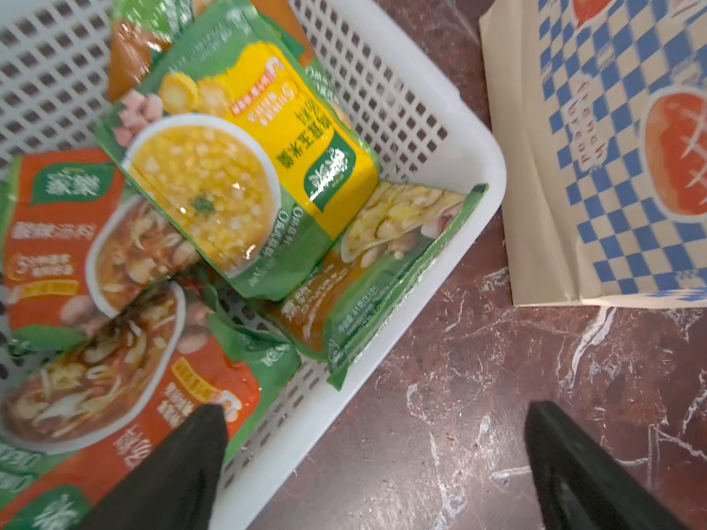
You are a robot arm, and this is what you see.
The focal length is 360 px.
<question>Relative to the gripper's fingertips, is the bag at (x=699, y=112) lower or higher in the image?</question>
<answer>Higher.</answer>
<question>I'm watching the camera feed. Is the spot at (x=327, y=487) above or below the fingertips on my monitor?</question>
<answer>Below.</answer>
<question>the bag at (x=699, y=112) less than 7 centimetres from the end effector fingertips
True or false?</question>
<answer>False.</answer>
